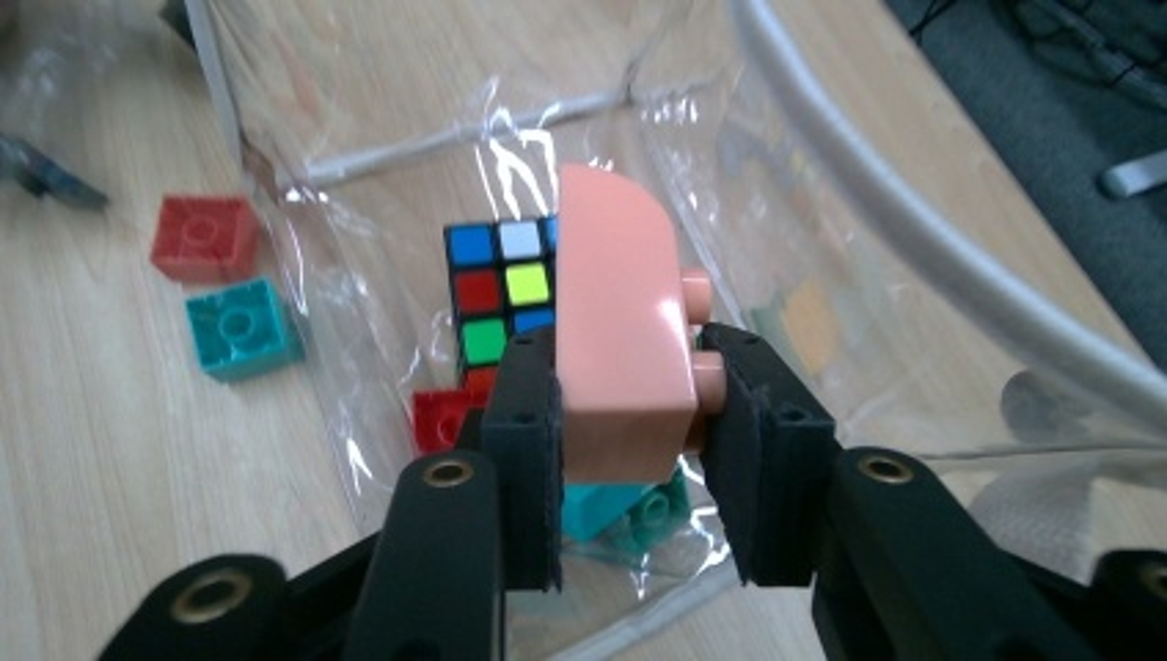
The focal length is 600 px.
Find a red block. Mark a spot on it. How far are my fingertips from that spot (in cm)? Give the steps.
Where the fingertips would meet: at (630, 365), depth ≈ 11.2 cm
Red block: at (207, 227), depth ≈ 24.7 cm
Ahead = object depth - fingertip depth = 24.7 - 11.2 = 13.5 cm
Right of the fingertips ≈ -16.4 cm
Down from the fingertips ≈ -4.9 cm
Straight-line distance = √(ahead² + right² + down²) = √(13.5² + (-16.4)² + (-4.9)²) = 21.8 cm
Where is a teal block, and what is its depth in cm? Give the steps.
Location: (240, 329)
Edge pixels: (197, 345), (286, 318)
Span in the image = √((286 - 197)² + (345 - 318)²) = 93 px
Real span ≈ 3.4 cm
Depth = focal length × real span / span in the image = 600 × 3.4 / 93 = 21.9 cm
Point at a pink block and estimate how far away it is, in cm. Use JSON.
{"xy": [626, 307], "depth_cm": 9.0}
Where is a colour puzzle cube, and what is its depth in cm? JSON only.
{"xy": [499, 254], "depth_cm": 22.2}
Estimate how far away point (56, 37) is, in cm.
28.7
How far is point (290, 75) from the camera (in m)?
0.304
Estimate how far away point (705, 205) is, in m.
0.316
